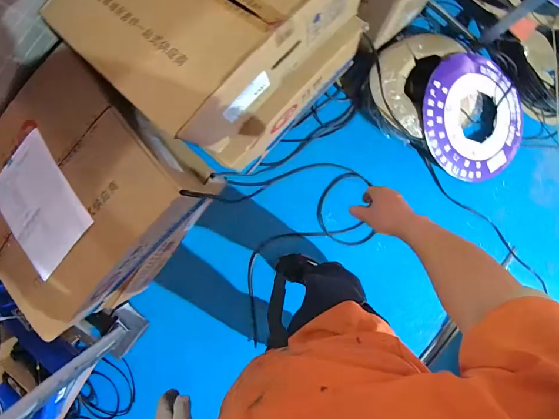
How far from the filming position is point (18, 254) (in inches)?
27.42

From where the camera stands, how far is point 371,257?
1.253 metres

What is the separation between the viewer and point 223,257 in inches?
49.51

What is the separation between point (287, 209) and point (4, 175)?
898 millimetres

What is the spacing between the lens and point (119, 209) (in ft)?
2.314

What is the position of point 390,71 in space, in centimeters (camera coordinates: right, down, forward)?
(36.9, -48.5, 114.7)

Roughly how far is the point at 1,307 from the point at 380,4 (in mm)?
1436

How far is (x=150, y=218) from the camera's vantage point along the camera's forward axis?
0.702 meters

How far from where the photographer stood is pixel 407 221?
500 millimetres

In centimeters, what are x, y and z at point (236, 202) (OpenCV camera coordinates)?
(-14.8, -2.5, 124.4)

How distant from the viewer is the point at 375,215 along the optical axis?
0.545m

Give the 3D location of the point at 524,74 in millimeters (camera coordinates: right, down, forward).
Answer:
(943, -572, 1120)

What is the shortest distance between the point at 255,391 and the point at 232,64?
1.678ft

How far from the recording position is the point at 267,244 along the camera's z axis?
1.242 metres

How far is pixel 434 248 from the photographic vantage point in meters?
0.440
